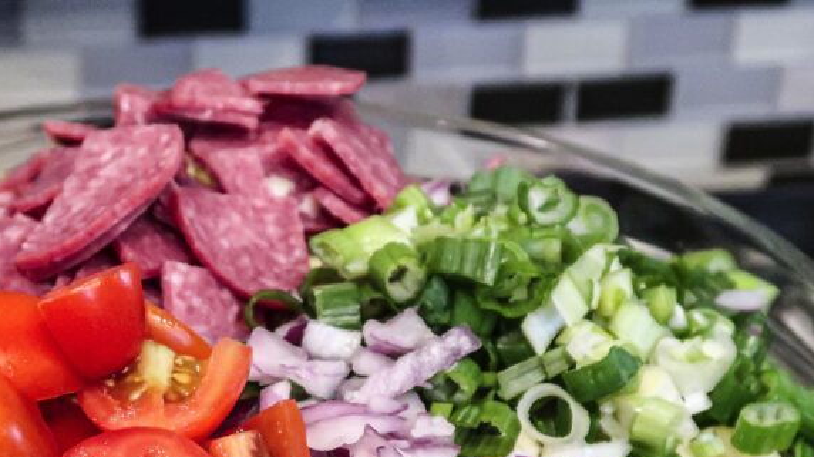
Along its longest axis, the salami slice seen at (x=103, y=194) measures 4.5 centimeters.
